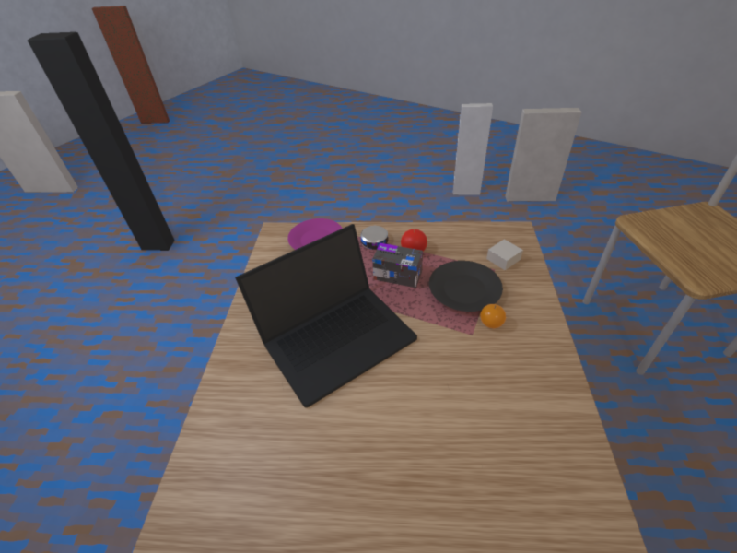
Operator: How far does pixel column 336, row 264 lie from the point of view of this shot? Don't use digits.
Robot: one hundred ten centimetres
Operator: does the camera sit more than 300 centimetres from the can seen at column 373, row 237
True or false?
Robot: false
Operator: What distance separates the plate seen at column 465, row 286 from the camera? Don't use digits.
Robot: one hundred eighteen centimetres
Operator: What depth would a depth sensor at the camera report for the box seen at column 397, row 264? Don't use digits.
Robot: one hundred sixteen centimetres
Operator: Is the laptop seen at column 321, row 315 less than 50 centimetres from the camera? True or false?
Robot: false
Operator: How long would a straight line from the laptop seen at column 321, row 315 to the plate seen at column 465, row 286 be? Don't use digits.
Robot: forty centimetres
